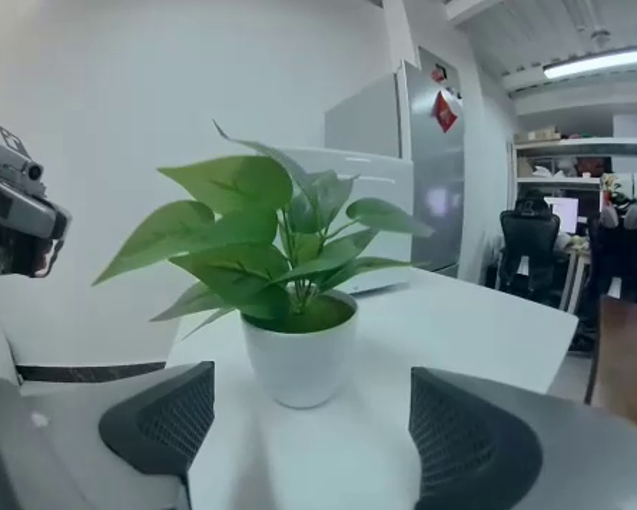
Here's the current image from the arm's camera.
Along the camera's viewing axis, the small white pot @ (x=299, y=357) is 135 mm out.
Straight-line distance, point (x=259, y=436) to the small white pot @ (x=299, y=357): 69 mm.
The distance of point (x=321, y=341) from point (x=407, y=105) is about 873 mm.
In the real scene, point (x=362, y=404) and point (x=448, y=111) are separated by 1126 mm, point to point.
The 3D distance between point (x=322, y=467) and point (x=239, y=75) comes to 1449 mm.
